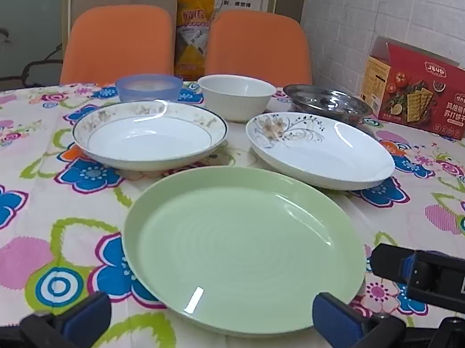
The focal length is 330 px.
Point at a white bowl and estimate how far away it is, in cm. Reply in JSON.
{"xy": [236, 96], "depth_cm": 41.7}
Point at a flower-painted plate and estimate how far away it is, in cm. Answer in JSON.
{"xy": [323, 151], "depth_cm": 41.2}
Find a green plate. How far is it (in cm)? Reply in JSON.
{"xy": [243, 249], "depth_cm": 25.3}
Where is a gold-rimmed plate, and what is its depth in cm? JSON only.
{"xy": [150, 135], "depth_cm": 40.1}
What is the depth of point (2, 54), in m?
1.24
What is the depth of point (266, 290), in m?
0.22
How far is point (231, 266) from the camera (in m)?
0.24
